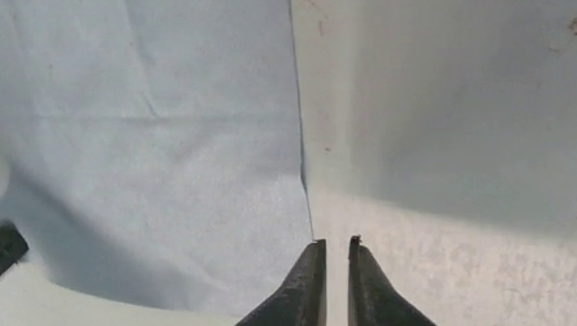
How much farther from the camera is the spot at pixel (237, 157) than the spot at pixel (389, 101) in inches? 1.2
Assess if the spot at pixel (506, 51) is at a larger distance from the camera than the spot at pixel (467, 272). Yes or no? no
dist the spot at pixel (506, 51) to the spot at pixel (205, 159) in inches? 4.0
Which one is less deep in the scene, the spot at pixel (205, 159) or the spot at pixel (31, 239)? spot at pixel (205, 159)
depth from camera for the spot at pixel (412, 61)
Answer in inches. 5.8
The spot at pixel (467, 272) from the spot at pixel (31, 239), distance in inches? 7.5
